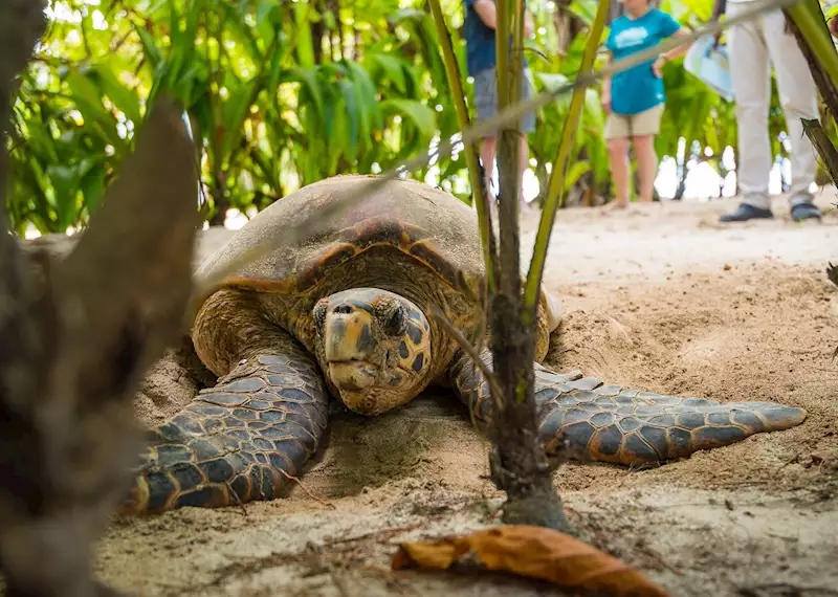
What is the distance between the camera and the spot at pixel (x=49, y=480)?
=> 99 cm
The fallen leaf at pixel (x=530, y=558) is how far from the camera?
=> 120 cm
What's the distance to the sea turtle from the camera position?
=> 181 cm
